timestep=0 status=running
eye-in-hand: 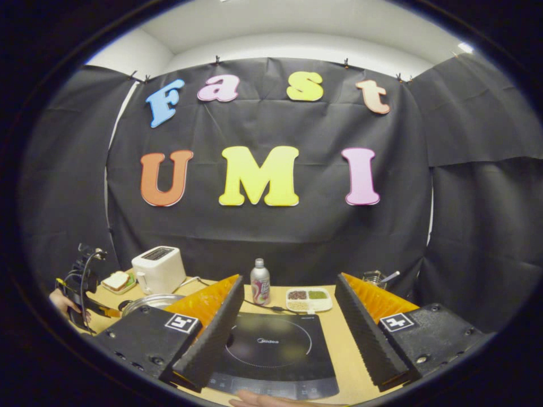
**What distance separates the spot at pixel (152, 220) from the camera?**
about 80.7 centimetres

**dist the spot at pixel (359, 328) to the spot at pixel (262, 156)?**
about 83.9 centimetres

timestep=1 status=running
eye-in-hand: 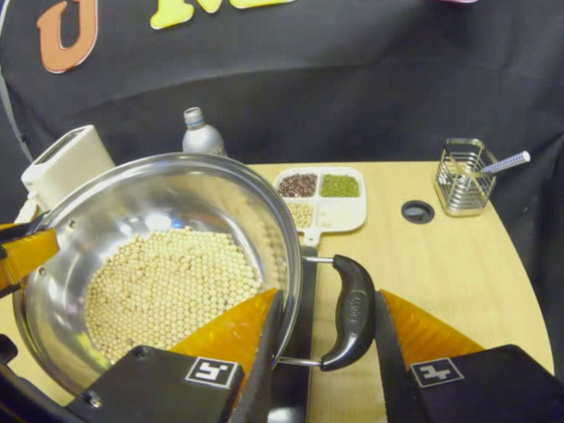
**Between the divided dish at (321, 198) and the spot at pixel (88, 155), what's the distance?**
about 55.6 centimetres

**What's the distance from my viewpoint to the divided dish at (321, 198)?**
about 45.1 centimetres

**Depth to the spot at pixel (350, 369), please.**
about 23.2 centimetres

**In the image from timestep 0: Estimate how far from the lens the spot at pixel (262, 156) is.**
about 83.5 centimetres

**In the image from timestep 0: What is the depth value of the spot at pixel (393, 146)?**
about 73.9 centimetres

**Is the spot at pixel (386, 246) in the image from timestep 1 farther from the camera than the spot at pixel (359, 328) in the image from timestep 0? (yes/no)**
yes

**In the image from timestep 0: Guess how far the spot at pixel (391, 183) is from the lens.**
about 75.0 centimetres

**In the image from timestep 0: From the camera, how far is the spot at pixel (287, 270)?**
about 81.2 centimetres

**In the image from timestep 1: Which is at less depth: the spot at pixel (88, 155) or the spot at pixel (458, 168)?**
the spot at pixel (458, 168)

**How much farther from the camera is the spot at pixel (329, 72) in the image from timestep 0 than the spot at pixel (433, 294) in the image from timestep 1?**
51.4 centimetres

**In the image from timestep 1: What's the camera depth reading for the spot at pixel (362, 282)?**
about 14.2 centimetres

